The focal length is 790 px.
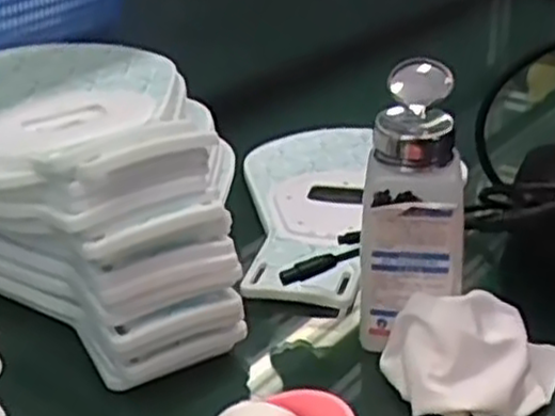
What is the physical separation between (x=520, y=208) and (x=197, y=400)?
0.678 feet

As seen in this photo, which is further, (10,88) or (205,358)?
(10,88)

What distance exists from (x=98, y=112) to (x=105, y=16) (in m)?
0.493

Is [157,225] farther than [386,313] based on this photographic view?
No

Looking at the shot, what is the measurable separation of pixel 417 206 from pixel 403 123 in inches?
1.67

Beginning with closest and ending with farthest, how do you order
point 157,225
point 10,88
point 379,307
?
1. point 157,225
2. point 379,307
3. point 10,88

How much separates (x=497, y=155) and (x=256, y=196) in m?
0.951

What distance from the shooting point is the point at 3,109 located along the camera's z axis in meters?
0.498

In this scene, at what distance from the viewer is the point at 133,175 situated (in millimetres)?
365

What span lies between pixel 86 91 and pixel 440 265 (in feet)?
0.840

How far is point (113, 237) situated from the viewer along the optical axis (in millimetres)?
365

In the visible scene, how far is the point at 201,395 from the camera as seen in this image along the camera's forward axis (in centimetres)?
43.8

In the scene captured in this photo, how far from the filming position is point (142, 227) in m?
0.371

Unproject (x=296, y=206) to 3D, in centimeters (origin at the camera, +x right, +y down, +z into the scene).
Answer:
(1.3, -0.1, 56.8)

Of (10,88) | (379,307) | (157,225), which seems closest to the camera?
(157,225)

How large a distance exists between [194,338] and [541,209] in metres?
0.199

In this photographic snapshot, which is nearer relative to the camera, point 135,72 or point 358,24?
point 135,72

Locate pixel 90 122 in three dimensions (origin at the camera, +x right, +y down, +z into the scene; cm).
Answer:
(-11.2, -5.2, 48.3)

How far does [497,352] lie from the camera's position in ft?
1.245

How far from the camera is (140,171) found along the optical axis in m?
0.366

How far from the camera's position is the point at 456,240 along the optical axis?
388 millimetres

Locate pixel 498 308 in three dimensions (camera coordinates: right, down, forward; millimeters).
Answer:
(115, 52, 405)

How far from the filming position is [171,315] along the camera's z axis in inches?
15.71
